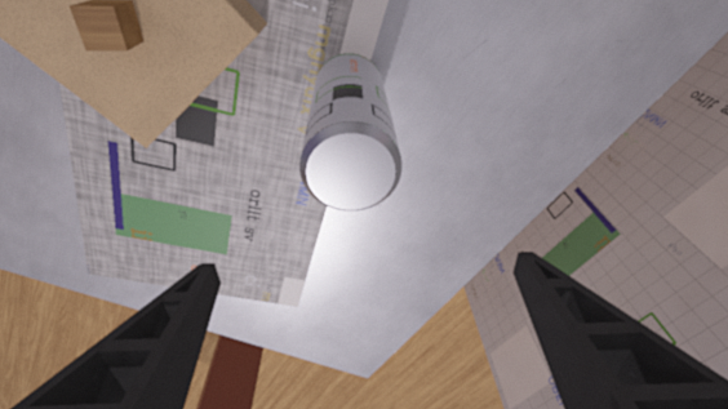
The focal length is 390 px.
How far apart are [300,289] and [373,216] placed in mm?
129

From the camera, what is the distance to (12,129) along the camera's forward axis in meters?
0.32

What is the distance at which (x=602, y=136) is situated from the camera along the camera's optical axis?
13.44 inches

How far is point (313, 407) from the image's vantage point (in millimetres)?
2237

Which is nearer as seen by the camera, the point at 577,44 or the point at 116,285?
the point at 577,44

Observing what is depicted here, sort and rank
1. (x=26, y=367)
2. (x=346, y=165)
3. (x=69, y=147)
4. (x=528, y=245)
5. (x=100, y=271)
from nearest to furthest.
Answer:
(x=346, y=165) < (x=69, y=147) < (x=100, y=271) < (x=528, y=245) < (x=26, y=367)

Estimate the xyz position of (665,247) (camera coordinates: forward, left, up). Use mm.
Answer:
(544, -422, -59)

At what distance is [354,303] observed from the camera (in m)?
0.46

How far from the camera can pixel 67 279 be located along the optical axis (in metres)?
0.42

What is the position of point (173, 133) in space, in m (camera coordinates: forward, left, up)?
(0.323, 0.159, 0.059)

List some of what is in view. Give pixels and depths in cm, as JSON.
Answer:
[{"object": "box", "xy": [143, 78], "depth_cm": 26.1}, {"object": "can", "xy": [350, 137], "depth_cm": 18.5}, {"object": "block", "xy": [107, 25], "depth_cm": 22.0}]

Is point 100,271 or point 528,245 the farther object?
point 528,245

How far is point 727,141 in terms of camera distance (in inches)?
20.82

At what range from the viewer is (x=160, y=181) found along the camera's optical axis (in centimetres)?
34.9

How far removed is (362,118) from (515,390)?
2.124ft

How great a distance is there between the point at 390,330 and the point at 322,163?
35.1 cm

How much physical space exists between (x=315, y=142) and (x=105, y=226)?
300mm

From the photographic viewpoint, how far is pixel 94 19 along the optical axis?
0.714ft
